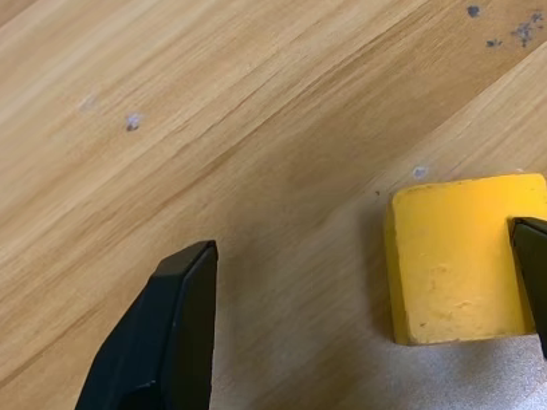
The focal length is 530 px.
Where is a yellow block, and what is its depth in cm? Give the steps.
Pixel: (461, 260)
Edges: (464, 179), (479, 339)
Size in pixels = √((479 − 464)² + (339 − 179)²) = 161 px
Real size ≈ 3.9 cm
Depth = focal length × real size / size in pixels = 530 × 3.9 / 161 = 12.8 cm
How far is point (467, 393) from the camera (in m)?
0.16
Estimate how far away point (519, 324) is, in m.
0.12
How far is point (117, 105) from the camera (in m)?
0.19
